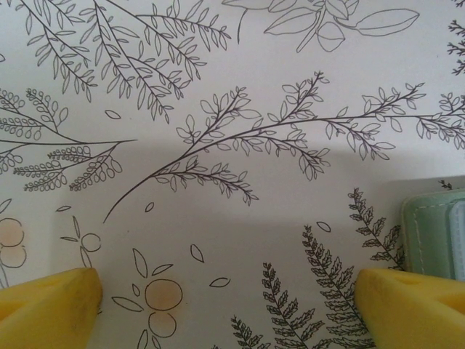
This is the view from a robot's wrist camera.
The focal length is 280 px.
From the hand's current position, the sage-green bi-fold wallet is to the right.
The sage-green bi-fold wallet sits 8.1 centimetres from the camera.
